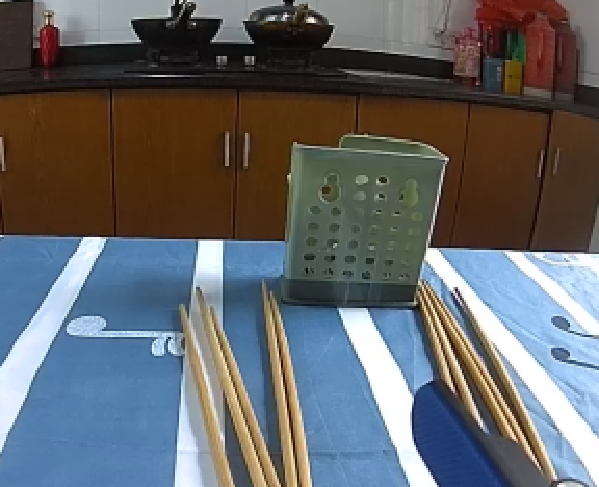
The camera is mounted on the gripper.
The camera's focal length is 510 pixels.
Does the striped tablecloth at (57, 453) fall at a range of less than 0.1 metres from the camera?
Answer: No.
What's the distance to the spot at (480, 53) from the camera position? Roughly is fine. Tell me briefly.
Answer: Looks like 2.0 metres.
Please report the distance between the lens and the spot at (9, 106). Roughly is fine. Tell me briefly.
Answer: 1.3 metres.
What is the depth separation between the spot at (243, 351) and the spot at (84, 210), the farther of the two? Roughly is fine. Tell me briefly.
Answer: 1.1 metres, approximately.
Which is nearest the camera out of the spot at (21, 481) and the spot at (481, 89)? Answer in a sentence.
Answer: The spot at (21, 481) sits closer.
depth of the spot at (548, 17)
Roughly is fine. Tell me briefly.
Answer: 1.8 metres, roughly.
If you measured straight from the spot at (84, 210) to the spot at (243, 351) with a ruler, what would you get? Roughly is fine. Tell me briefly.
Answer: Just about 1.3 metres.
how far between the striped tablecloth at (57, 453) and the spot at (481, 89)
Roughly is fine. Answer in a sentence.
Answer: They're about 1.9 metres apart.
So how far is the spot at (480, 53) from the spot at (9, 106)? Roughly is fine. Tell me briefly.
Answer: Best guess: 1.9 metres.
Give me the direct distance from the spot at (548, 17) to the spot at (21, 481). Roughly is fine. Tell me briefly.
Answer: 2.3 metres
